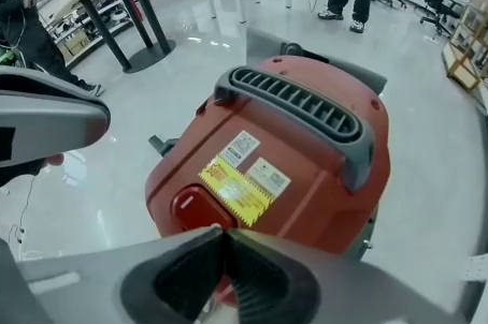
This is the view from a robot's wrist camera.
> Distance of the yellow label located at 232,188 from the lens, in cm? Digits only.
12
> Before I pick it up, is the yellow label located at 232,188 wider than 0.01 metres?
Yes
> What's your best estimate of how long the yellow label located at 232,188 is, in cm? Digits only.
6
